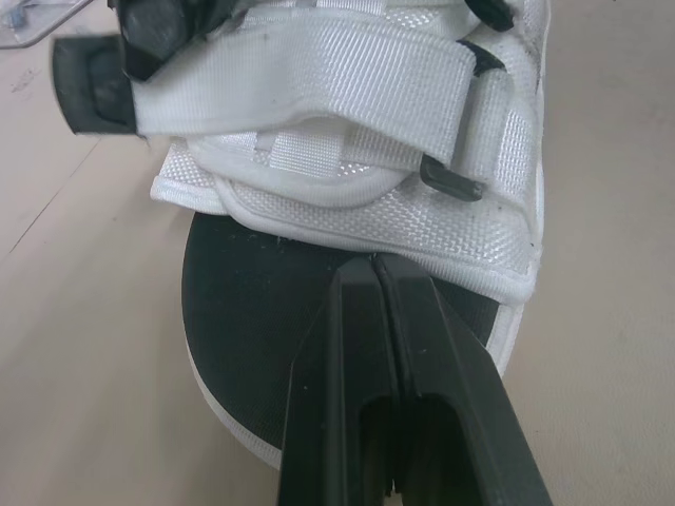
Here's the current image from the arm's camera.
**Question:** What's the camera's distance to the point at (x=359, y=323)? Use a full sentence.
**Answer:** The point at (x=359, y=323) has a depth from the camera of 2.5 inches.

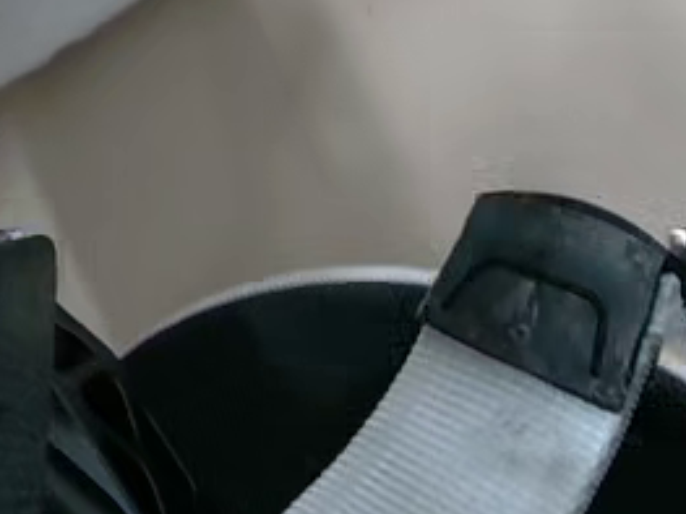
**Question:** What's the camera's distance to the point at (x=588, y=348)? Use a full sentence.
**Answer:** The point at (x=588, y=348) has a depth from the camera of 4.0 inches.

